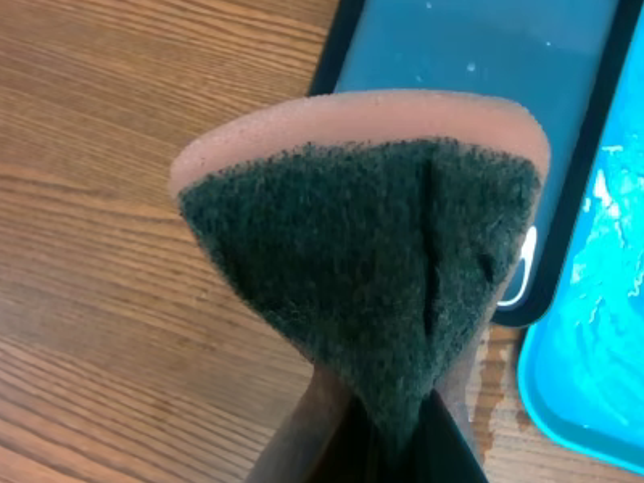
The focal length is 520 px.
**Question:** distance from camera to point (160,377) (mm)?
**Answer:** 386 mm.

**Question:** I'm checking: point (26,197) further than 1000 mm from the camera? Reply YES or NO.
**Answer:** NO.

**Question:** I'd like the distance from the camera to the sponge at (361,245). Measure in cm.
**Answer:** 7.8 cm.

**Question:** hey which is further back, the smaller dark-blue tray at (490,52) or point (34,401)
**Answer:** Point (34,401).

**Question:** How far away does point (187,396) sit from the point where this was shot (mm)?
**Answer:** 381 mm.

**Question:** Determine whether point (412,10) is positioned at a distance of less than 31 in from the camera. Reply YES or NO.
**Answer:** YES.

